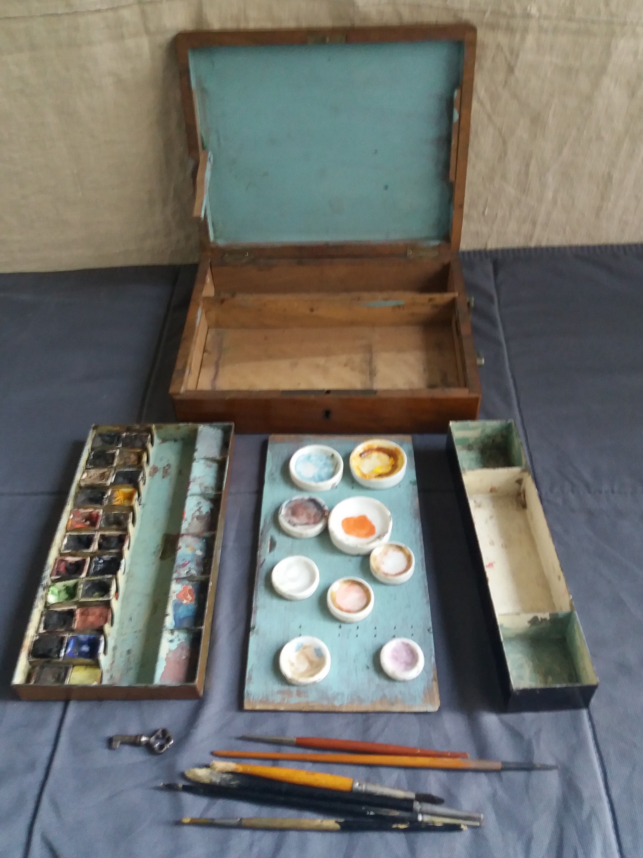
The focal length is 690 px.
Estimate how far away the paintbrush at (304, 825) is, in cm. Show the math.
Edges: (180, 823), (462, 823)
True span parallel to the image plane: about 15.1 cm
Span in pixels = 462 - 180 = 282 px
Distance = focal length * true span / span in pixels = 690 * 15.1 / 282 = 36.9 cm
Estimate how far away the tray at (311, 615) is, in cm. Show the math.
Edges: (341, 435), (341, 711)
True span parallel to the image plane: about 19.5 cm
Span in pixels = 711 - 435 = 276 px
Distance = focal length * true span / span in pixels = 690 * 19.5 / 276 = 48.8 cm
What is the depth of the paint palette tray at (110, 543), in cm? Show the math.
Edges: (139, 425), (106, 699)
True span parallel to the image plane: about 19.7 cm
Span in pixels = sqrt((139 - 106)^2 + (699 - 425)^2) = 276 px
Distance = focal length * true span / span in pixels = 690 * 19.7 / 276 = 49.2 cm
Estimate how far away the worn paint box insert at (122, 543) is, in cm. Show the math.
Edges: (141, 424), (106, 699)
True span parallel to the image plane: about 19.8 cm
Span in pixels = sqrt((141 - 106)^2 + (699 - 424)^2) = 277 px
Distance = focal length * true span / span in pixels = 690 * 19.8 / 277 = 49.3 cm
